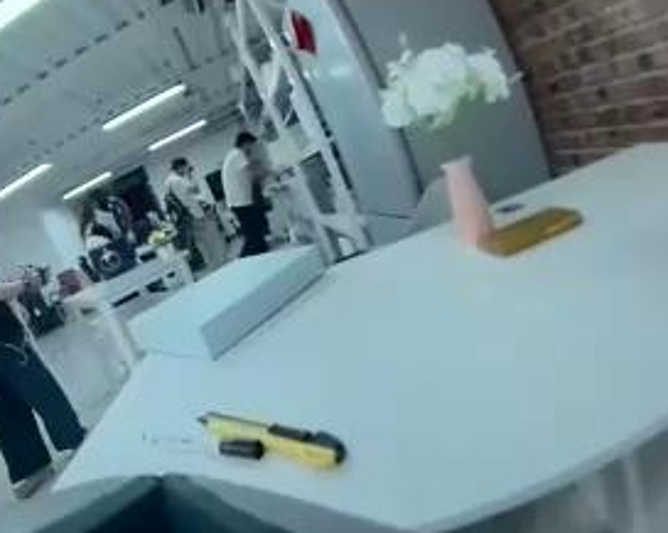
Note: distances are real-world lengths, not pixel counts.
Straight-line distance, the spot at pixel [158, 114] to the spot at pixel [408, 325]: 451 centimeters.
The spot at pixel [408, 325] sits 47 centimeters from the camera.
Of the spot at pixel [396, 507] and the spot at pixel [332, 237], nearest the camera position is the spot at pixel [396, 507].
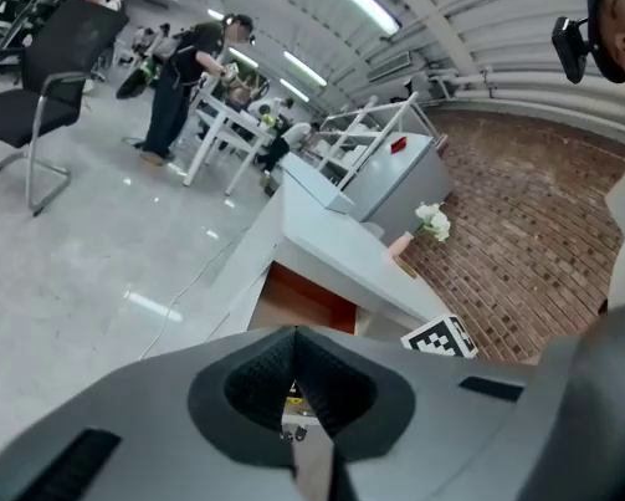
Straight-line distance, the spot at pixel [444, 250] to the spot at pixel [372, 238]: 94 centimeters.
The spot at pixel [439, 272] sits 135 centimeters from the camera.
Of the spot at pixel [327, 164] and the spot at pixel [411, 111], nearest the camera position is the spot at pixel [411, 111].
